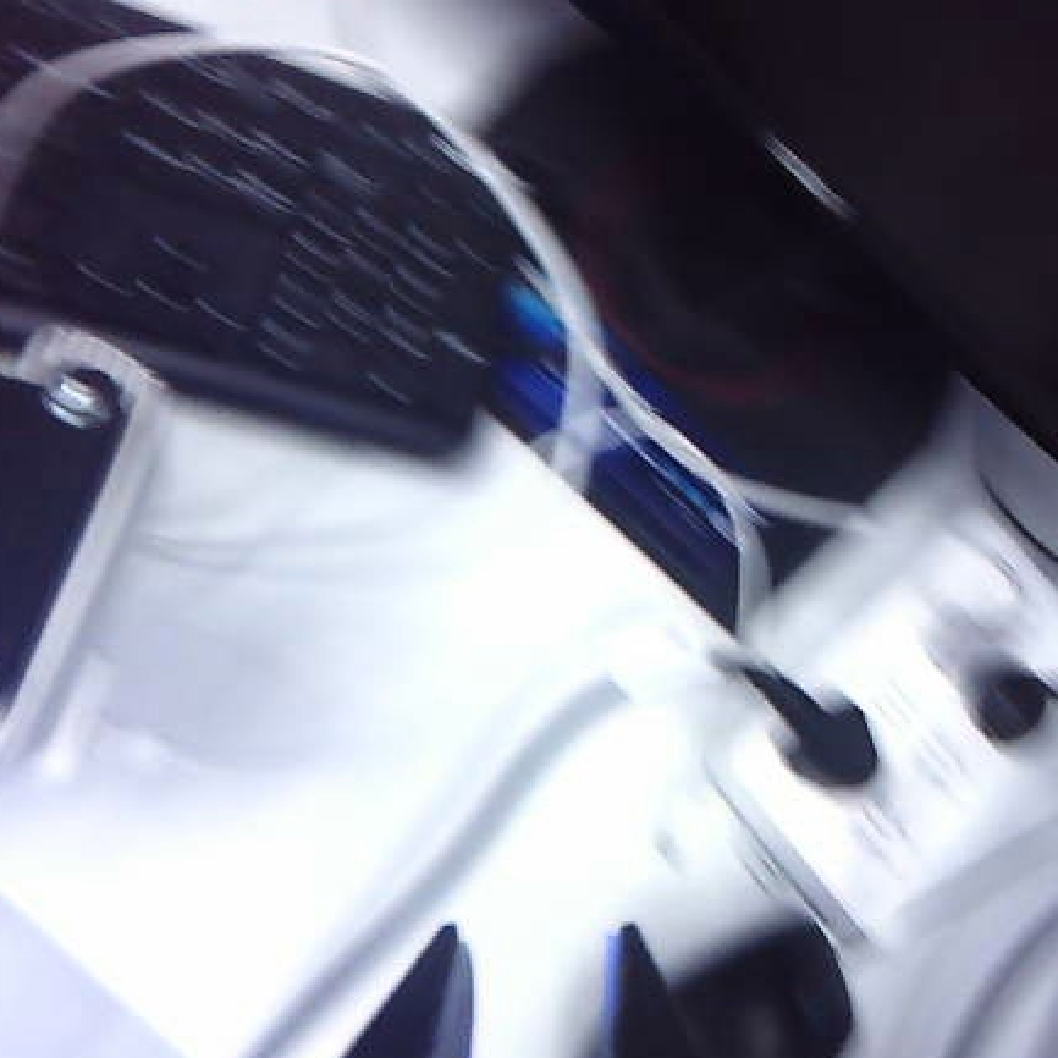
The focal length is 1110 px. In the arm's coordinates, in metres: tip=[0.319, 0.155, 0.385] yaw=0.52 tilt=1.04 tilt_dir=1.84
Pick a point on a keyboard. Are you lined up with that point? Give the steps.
Keyboard: at (255, 221)
Spot straight below the gripper: (228, 995)
Gap right in the image ≈ -0.040 m (as if seen from straight overhead; perspective puts the point's pixel right of the landing spot)
Gap up in the image ≈ 0.251 m
Image right, in the arm's axes = (cos(yaw), sin(yaw)) = (cos(0.52), sin(0.52)) = (0.868, 0.497)
Image up, in the arm's axes = (-sin(yaw), cos(yaw)) = (-0.497, 0.868)
Move = gap right × image right + gap up × image up = -0.040 × (0.868, 0.497) + 0.251 × (-0.497, 0.868) = (-0.159, 0.198) m
Goal = tip + move = (0.319, 0.155) + (-0.159, 0.198) = (0.160, 0.353) m
Length of the move = √((-0.159)² + 0.198²) = 0.254 m
Lined up (within 0.02 m)? 0.254 ≥ 0.02, so no
